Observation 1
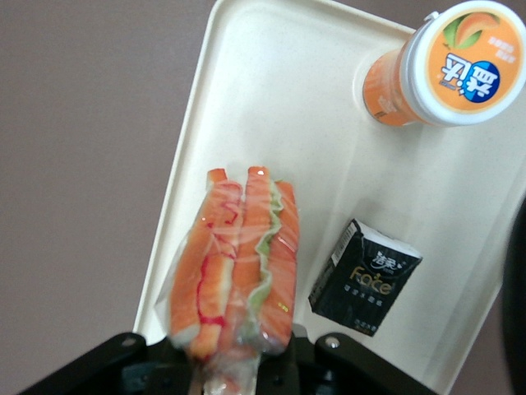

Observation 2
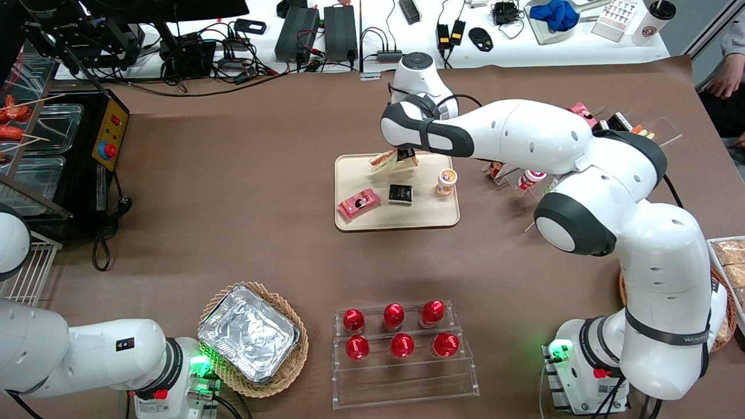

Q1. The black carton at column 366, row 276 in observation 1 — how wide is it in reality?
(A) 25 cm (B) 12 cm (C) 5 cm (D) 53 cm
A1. (C)

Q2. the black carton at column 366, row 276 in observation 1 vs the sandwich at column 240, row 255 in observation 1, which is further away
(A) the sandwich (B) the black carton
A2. (B)

